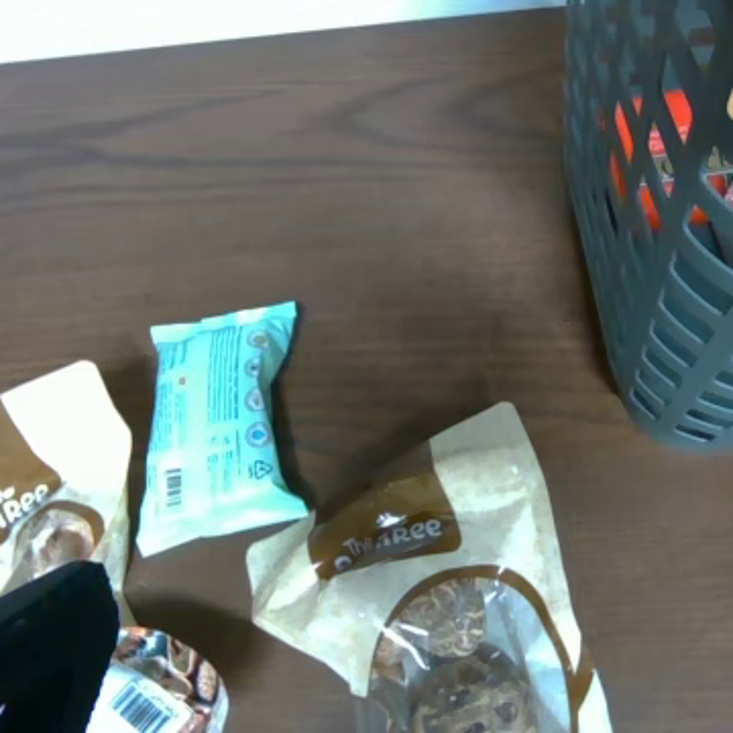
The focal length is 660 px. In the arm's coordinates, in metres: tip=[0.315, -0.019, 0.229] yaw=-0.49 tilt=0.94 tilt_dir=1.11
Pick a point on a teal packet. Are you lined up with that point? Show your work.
Teal packet: pixel (214, 485)
Going straight down, the gripper lands at: (444, 673)
Error right in the picture: about -0.113 m
Error up in the picture: about 0.084 m
Picture right, in the arm's axes = (cos(yaw), sin(yaw)) = (cos(-0.49), sin(-0.49)) = (0.882, -0.471)
Picture up, in the arm's axes = (-sin(yaw), cos(yaw)) = (0.471, 0.882)
Move = error right * picture right + error up * picture up = -0.113 * (0.882, -0.471) + 0.084 * (0.471, 0.882) = (-0.060, 0.127) m
Target = tip + move = (0.315, -0.019) + (-0.060, 0.127) = (0.255, 0.108) m
Length of the move = sqrt((-0.060)^2 + 0.127^2) = 0.140 m
Lined up (within 0.02 m)? 0.140 >= 0.02, so no
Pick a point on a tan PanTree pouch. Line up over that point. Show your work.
Tan PanTree pouch: pixel (410, 589)
Going straight down, the gripper lands at: (444, 673)
Error right in the picture: about -0.015 m
Error up in the picture: about 0.032 m
Picture right, in the arm's axes = (cos(yaw), sin(yaw)) = (cos(-0.49), sin(-0.49)) = (0.882, -0.471)
Picture up, in the arm's axes = (-sin(yaw), cos(yaw)) = (0.471, 0.882)
Move = error right * picture right + error up * picture up = -0.015 * (0.882, -0.471) + 0.032 * (0.471, 0.882) = (0.002, 0.035) m
Target = tip + move = (0.315, -0.019) + (0.002, 0.035) = (0.317, 0.016) m
Length of the move = sqrt(0.002^2 + 0.035^2) = 0.035 m
Lined up before the move (within 0.02 m)? 0.035 >= 0.02, so no
